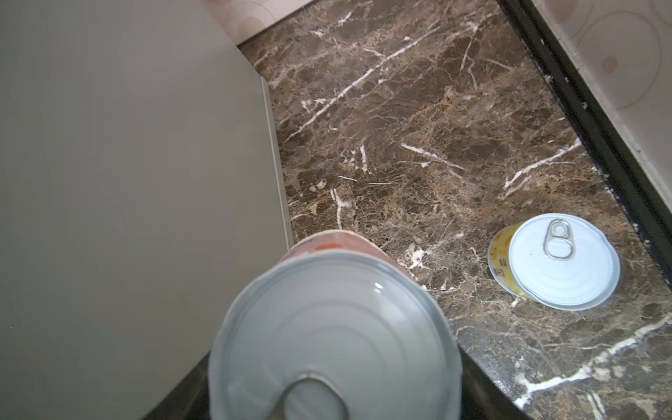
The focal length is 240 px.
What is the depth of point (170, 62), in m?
0.211
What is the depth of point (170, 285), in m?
0.158
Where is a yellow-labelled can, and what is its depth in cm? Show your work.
Location: (554, 261)
Edge pixels: (541, 303), (570, 215)
Size in pixels = √((570 − 541)² + (303 − 215)²) = 93 px
Actual size ≈ 7.6 cm
Depth = focal length × actual size / size in pixels = 240 × 7.6 / 93 = 19.6 cm
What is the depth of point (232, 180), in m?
0.252
